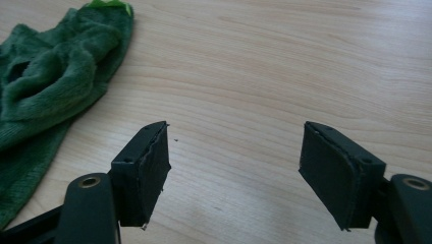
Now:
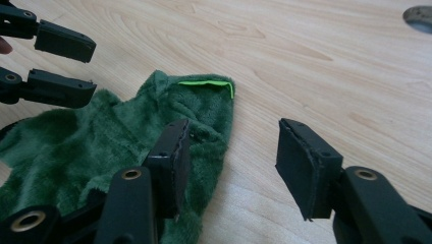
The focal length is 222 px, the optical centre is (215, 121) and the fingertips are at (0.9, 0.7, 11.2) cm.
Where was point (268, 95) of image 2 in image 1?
[162, 16]
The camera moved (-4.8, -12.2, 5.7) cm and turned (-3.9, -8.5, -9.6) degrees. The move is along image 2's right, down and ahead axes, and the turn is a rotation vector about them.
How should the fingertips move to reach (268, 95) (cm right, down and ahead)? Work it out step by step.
Match in image 1: (162, 16)
Lens distortion: small
Corrected for the turn = (162, 16) rotated by (3.9, 8.5, 9.6) degrees = (214, -6)
Shift in y = -6 − 95 = -101 px
Pixels from centre = -6 − 121 = -127 px
Depth = (focal length × move down − pixels from centre × move ahead) / shift = (222 × (-12.2) − (-127) × 5.7) / (-101) = (-2708.4 − (-723.9)) / (-101) = -1984.5 / (-101) = 19.6 cm
Right of the camera = (x − centre x) × depth / focal length = (268 − 215) × 19.6 / 222 = 4.7 cm
Down from the camera = (y − centre y) × depth / focal length = (95 − 121) × 19.6 / 222 = -2.3 cm
From the fingertips = (right, down, depth) − fingertips = (4.7, -2.3, 19.6) − (0.9, 0.7, 11.2) = (3.8, -3.0, 8.4) cm
If I closed now, would that point be between the fingertips? no
